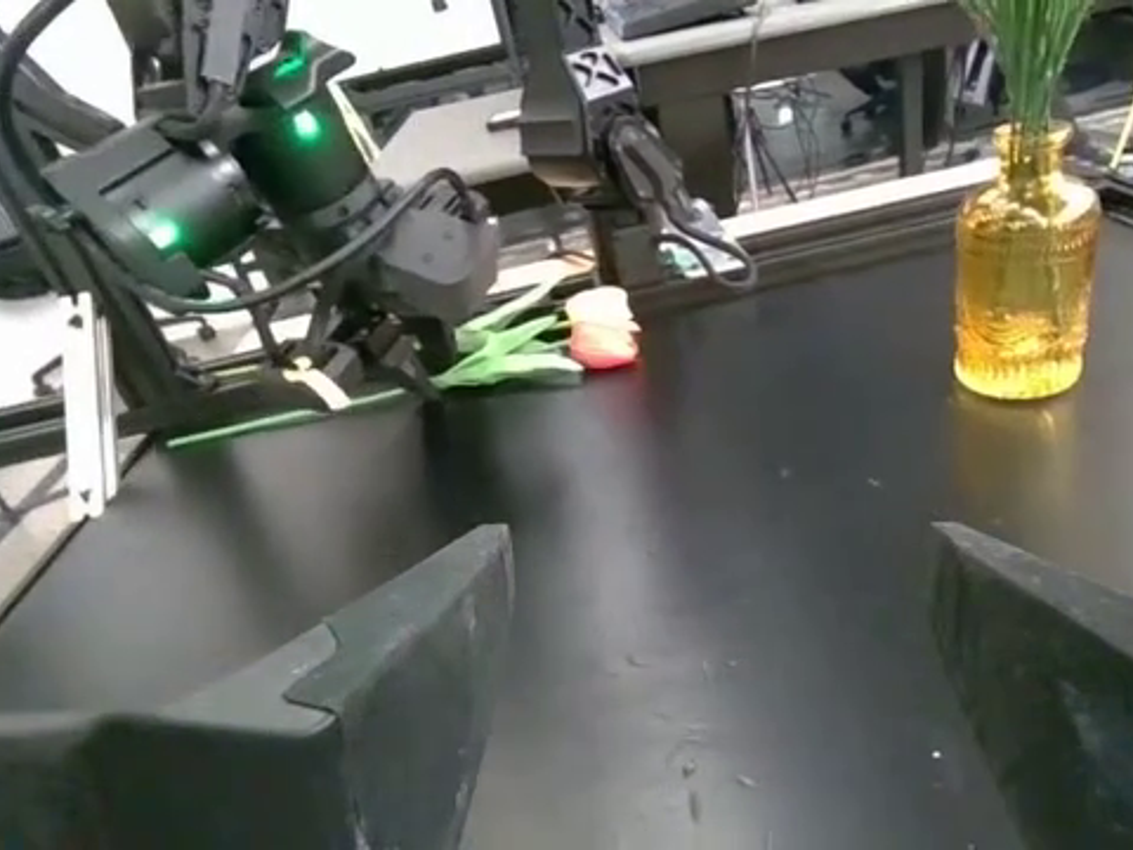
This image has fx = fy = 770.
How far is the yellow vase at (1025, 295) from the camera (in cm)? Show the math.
Actual size ≈ 12.8 cm
Opposite edges: (1022, 398), (1032, 134)
Apparent size = √((1032 - 1022)² + (398 - 134)²) = 264 px
Depth = focal length · actual size / apparent size = 770 · 12.8 / 264 = 37.3 cm
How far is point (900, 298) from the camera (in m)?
0.52
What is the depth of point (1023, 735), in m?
0.08
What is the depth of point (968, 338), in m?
0.40
